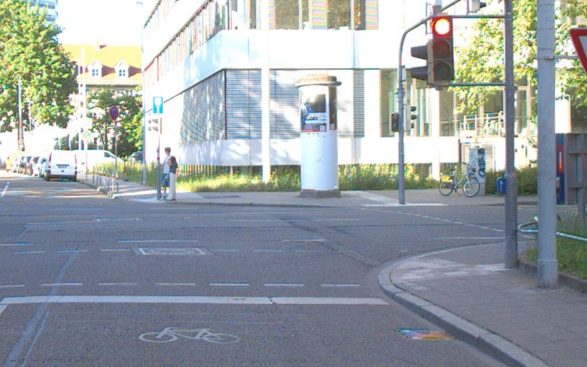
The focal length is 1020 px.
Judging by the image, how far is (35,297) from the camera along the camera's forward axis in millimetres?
11214

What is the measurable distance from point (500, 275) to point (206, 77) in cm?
4072

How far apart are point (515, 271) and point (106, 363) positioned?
23.3 feet

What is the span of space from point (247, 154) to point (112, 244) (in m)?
29.6

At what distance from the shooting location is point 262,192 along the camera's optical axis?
38.8m

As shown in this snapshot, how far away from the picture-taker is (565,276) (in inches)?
470

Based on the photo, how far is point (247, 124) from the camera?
155 feet

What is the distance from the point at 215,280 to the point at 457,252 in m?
4.97

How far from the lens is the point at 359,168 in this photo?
134 ft

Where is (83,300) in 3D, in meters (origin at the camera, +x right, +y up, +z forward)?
(-2.28, -1.21, 10.96)

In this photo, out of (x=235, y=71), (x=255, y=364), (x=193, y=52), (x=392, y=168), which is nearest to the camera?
(x=255, y=364)

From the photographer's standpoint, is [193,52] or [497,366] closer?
[497,366]

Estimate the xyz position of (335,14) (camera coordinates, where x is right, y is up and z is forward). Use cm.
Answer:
(218, 842, 5368)

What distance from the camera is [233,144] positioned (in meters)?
46.9

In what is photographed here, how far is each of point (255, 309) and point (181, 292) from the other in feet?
4.78

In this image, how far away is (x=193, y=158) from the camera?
5814 cm

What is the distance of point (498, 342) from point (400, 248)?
28.1 ft

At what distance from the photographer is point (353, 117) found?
159 ft

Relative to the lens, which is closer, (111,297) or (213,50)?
(111,297)

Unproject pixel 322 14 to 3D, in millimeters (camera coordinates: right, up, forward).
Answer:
(1341, 7572, 48013)

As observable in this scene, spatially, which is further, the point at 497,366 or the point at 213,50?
the point at 213,50

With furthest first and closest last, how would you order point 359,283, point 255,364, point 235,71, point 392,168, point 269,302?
point 235,71 > point 392,168 > point 359,283 > point 269,302 > point 255,364

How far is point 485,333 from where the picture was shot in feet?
30.1
